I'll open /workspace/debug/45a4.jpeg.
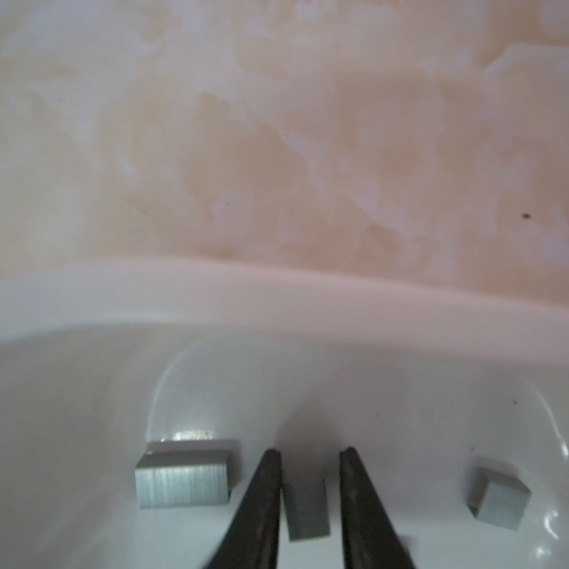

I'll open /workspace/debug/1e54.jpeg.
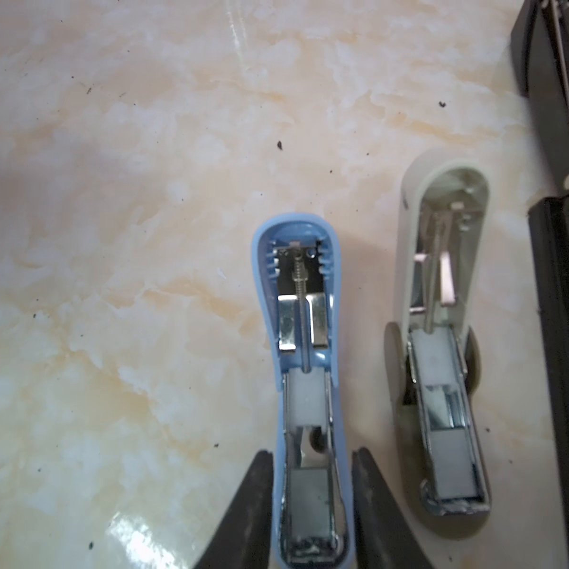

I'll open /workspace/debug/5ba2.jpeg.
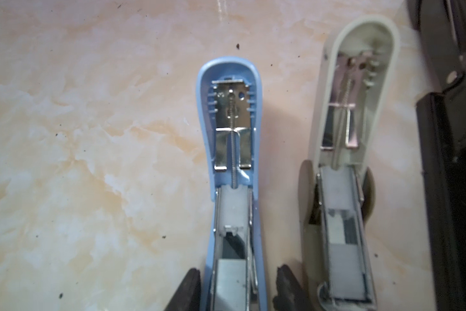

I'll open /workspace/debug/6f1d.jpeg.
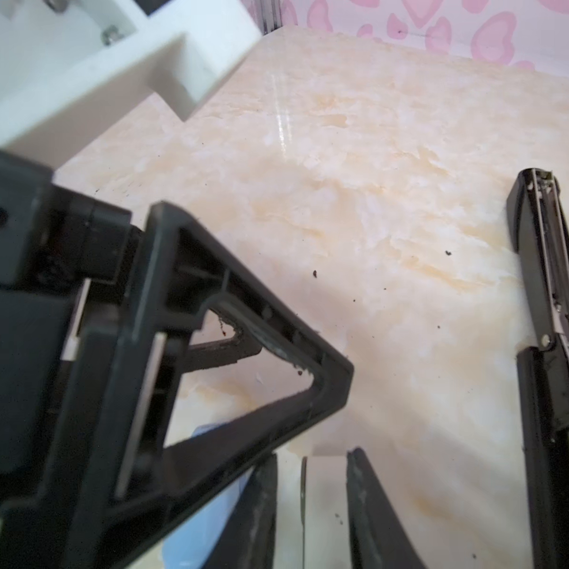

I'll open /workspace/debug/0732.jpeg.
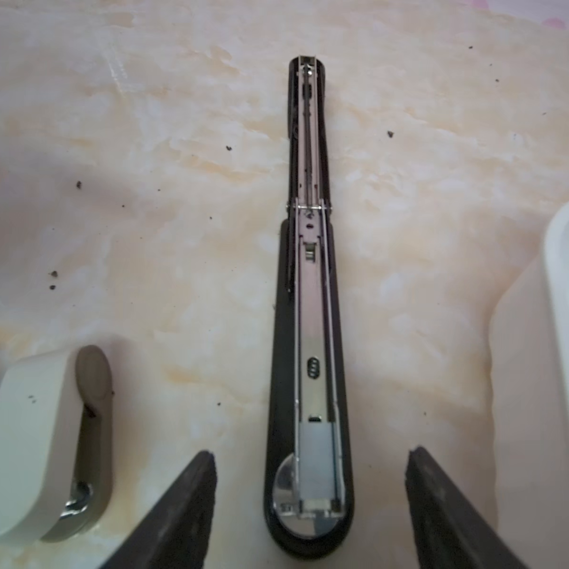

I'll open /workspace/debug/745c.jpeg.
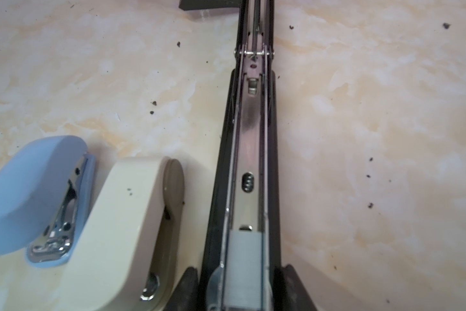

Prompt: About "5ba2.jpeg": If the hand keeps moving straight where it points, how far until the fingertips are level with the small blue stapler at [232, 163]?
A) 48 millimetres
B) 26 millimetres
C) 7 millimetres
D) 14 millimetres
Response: B) 26 millimetres

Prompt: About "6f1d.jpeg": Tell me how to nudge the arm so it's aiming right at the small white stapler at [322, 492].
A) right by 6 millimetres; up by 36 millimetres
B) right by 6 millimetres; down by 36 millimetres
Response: B) right by 6 millimetres; down by 36 millimetres

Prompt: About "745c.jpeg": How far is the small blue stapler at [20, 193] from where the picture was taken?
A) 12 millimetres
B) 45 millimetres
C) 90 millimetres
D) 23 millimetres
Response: C) 90 millimetres

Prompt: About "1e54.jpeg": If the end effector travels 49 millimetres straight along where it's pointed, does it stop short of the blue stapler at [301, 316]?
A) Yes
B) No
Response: B) No

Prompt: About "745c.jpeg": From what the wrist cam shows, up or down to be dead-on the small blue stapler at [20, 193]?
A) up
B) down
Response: A) up

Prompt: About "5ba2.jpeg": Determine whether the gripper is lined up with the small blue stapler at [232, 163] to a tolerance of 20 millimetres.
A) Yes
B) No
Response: B) No

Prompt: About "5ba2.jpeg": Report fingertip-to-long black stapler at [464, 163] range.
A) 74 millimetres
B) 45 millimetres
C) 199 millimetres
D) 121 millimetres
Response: D) 121 millimetres

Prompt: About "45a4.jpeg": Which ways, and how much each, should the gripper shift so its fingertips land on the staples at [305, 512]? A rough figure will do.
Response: left by 0 millimetres; down by 14 millimetres; back by 4 millimetres

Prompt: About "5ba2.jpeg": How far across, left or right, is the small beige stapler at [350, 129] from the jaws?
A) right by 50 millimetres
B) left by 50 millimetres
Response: A) right by 50 millimetres

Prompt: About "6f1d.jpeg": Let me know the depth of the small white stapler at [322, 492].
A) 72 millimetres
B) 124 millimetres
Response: B) 124 millimetres

